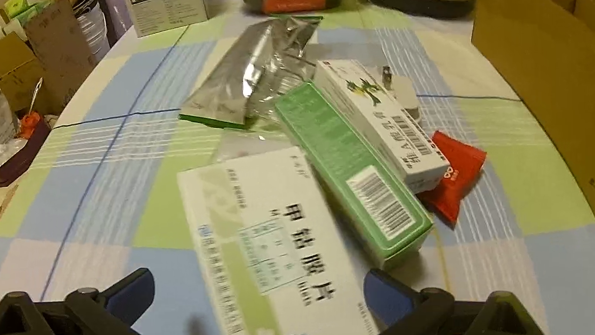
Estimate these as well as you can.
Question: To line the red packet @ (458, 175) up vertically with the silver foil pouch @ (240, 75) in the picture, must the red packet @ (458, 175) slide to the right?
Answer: No

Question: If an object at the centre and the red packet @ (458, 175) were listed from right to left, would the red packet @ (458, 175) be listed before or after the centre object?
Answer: Before

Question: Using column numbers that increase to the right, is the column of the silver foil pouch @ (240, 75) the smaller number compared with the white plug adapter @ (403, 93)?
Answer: Yes

